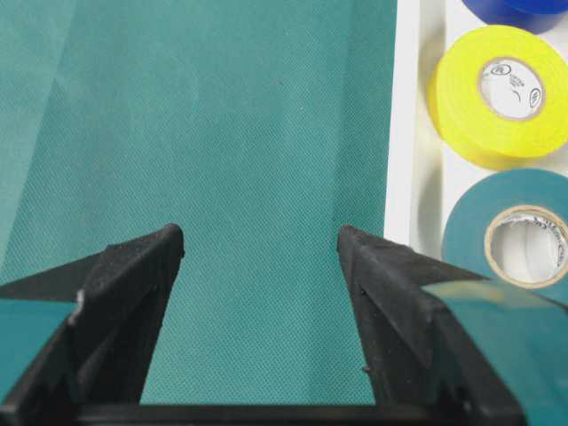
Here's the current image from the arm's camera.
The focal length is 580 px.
Tell me if the point at [162, 20] is nearer to the camera than 10 cm. Return a boolean. Answer: False
How far into the scene is the point at [328, 316], counting from the camera (centimetres)? Reply in plain English. Answer: Seen from the camera, the point at [328, 316] lies at a depth of 26.0 cm.
Can you tell how far the point at [281, 392] is from the camera (centimetres)? Reply in plain English. Answer: From the viewpoint of this photo, the point at [281, 392] is 24.6 cm away.
Let me know the depth of the point at [60, 29]. Give it in centimetres. Reply in plain English. Answer: The scene depth at the point at [60, 29] is 27.9 cm.
Along the viewing direction, how far away is the point at [548, 144] (centimetres)? Reply in plain English. Answer: The scene depth at the point at [548, 144] is 27.9 cm.
